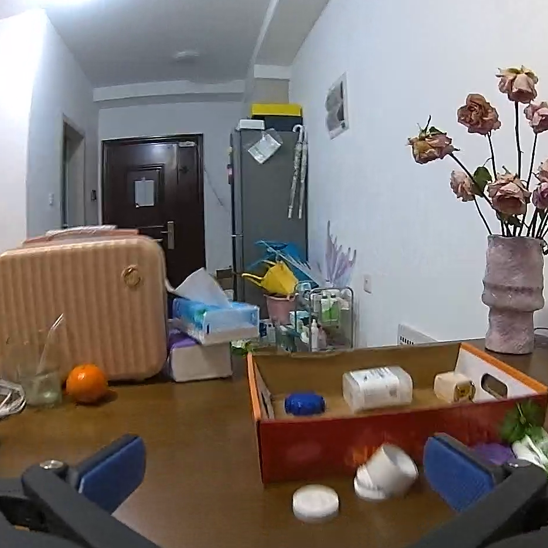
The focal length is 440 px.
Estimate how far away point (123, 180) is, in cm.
444.9
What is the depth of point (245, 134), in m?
3.03
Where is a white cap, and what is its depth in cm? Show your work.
Pixel: (316, 503)
Opposite edges: (292, 503), (339, 503)
Span in the image = 339 - 292 = 47 px
Real span ≈ 4.0 cm
Distance from the camera = focal length * real span / span in the image = 440 * 4.0 / 47 = 37.4 cm
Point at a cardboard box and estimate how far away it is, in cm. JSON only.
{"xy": [335, 442], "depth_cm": 39.7}
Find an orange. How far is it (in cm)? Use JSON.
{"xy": [88, 387], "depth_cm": 58.2}
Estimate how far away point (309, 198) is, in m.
3.14
